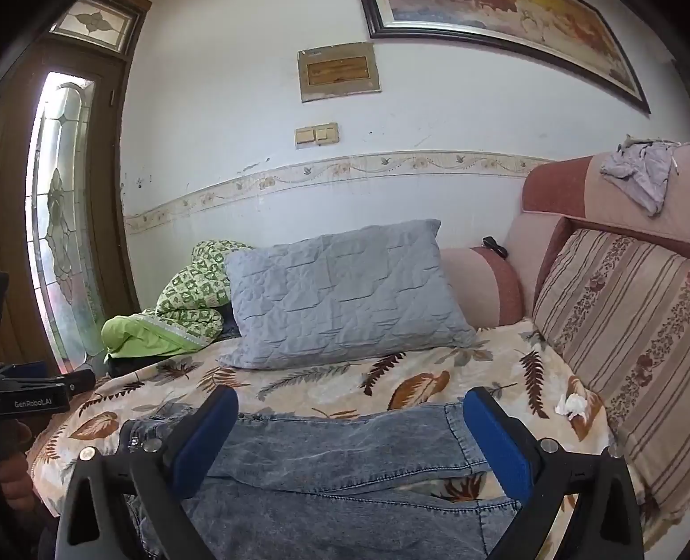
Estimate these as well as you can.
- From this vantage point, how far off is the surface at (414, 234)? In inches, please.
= 28.7
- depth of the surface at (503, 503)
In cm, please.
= 19.8
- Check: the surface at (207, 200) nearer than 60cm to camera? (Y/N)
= N.
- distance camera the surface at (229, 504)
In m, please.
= 0.241
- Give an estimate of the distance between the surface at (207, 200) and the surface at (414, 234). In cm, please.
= 89.7
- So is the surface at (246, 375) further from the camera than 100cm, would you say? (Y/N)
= N.
